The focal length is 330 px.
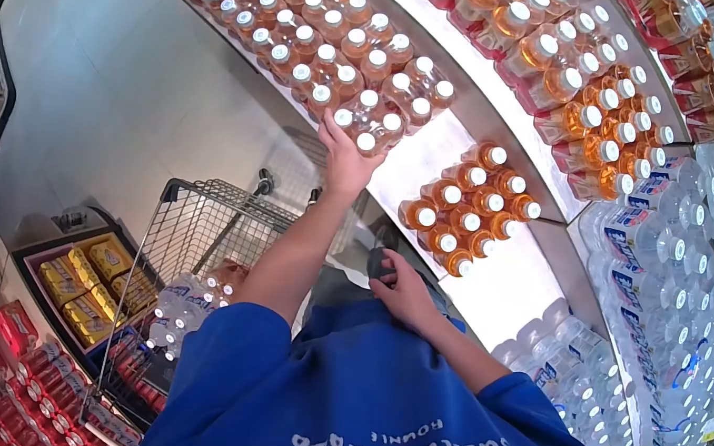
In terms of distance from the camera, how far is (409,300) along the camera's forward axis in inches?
19.45

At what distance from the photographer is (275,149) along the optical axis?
143.3 cm

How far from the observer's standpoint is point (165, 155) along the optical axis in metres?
1.441

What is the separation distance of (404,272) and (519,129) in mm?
315

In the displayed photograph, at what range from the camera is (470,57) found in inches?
18.38

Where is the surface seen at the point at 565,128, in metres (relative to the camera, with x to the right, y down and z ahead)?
(0.311, -0.150, 0.398)

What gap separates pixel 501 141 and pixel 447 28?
228 mm

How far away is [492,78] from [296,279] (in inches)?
17.55

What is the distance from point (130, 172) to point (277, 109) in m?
0.873

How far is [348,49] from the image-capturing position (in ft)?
1.817

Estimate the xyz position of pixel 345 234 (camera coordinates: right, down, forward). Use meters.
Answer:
(-0.053, 0.052, 1.471)

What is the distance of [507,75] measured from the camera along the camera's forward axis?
0.446 m

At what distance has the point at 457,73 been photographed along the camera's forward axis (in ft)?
1.657

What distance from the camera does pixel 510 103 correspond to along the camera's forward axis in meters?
0.475

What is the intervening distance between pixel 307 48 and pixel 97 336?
120.1cm

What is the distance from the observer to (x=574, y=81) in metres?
0.342

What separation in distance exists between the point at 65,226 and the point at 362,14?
1.628 metres

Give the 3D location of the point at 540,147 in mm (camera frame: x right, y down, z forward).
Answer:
(313, -137, 480)
